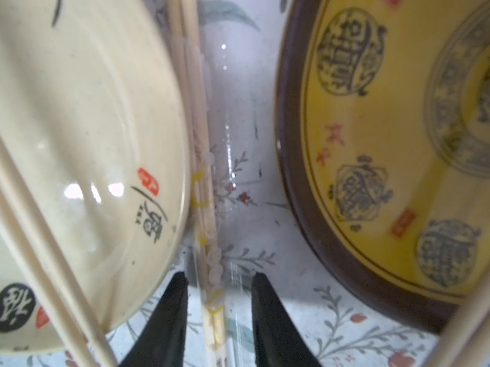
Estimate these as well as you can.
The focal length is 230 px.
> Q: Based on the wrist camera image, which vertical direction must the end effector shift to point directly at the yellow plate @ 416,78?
up
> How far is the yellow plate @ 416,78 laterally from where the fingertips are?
right by 0.061 metres
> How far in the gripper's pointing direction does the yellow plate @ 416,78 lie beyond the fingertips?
0.013 metres
